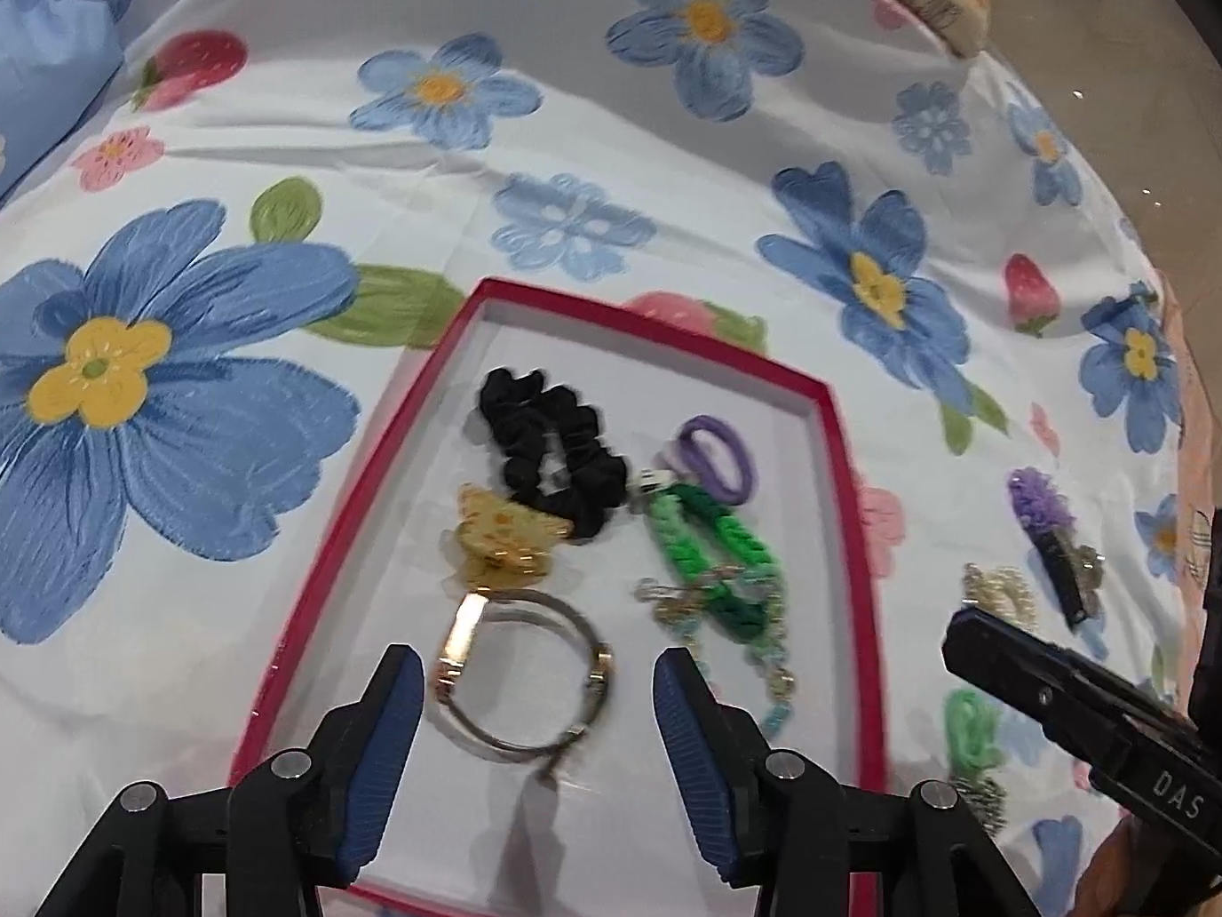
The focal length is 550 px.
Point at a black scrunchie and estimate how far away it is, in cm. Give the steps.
Position in the image: (520, 410)
Edges: (479, 392), (618, 505)
Apparent size = sqrt((618 - 479)**2 + (505 - 392)**2) = 179 px
True size ~ 7.8 cm
Distance = focal length * true size / apparent size = 550 * 7.8 / 179 = 24.0 cm
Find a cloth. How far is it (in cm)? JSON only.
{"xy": [91, 499], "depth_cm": 17.2}
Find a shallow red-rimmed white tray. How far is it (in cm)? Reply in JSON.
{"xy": [590, 860], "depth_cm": 15.6}
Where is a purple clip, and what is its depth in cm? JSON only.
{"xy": [694, 459], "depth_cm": 25.3}
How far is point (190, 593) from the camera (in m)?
0.17
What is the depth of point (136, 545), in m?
0.17
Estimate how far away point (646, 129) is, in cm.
36.8
